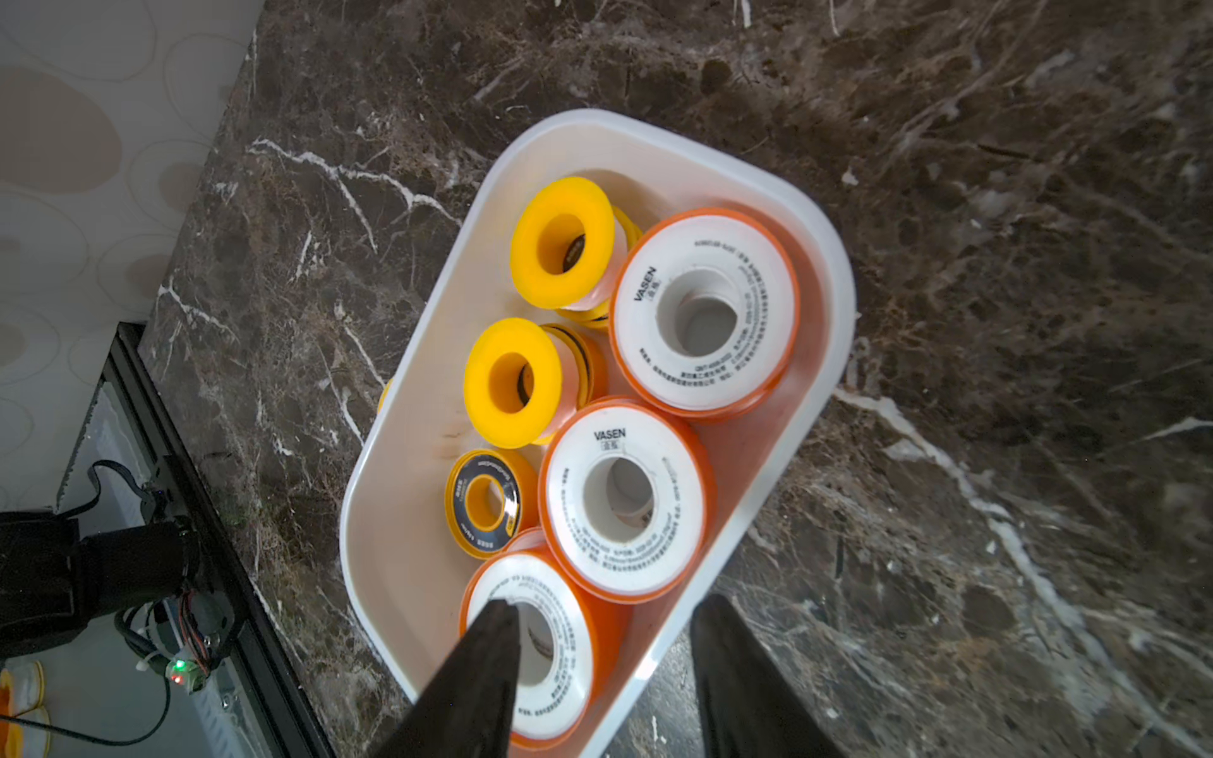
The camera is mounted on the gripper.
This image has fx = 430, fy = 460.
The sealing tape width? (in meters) 0.069 m
